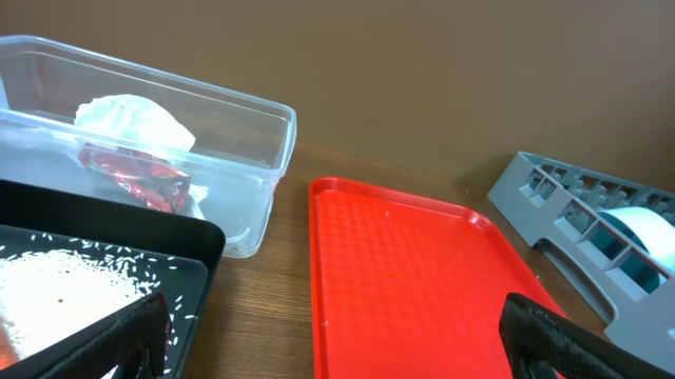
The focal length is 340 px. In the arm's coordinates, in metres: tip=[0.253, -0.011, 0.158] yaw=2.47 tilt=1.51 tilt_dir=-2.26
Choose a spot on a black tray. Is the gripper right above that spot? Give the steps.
Black tray: pixel (43, 214)
Going straight down, the gripper lands: below the image
Error right in the image ≈ -0.210 m
Error up in the image ≈ 0.169 m
Image right, in the arm's axes = (cos(yaw), sin(yaw)) = (cos(2.47), sin(2.47)) = (-0.783, 0.622)
Image up, in the arm's axes = (-sin(yaw), cos(yaw)) = (-0.622, -0.783)
Move = error right × image right + error up × image up = -0.210 × (-0.783, 0.622) + 0.169 × (-0.622, -0.783) = (0.059, -0.263) m
New position = tip + move = (0.253, -0.011) + (0.059, -0.263) = (0.312, -0.274) m
Distance to move = √(0.059² + (-0.263)²) = 0.270 m
Lined up (within 0.02 m)? 0.270 ≥ 0.02, so no
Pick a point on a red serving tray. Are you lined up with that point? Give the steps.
Red serving tray: pixel (418, 266)
Going straight down, the gripper lands: below the image
Error right in the image ≈ 0.153 m
Error up in the image ≈ 0.243 m
Image right, in the arm's axes = (cos(yaw), sin(yaw)) = (cos(2.47), sin(2.47)) = (-0.783, 0.622)
Image up, in the arm's axes = (-sin(yaw), cos(yaw)) = (-0.622, -0.783)
Move = error right × image right + error up × image up = 0.153 × (-0.783, 0.622) + 0.243 × (-0.622, -0.783) = (-0.271, -0.095) m
New position = tip + move = (0.253, -0.011) + (-0.271, -0.095) = (-0.018, -0.106) m
Distance to move = √((-0.271)² + (-0.095)²) = 0.287 m
Lined up (within 0.02 m)? 0.287 ≥ 0.02, so no
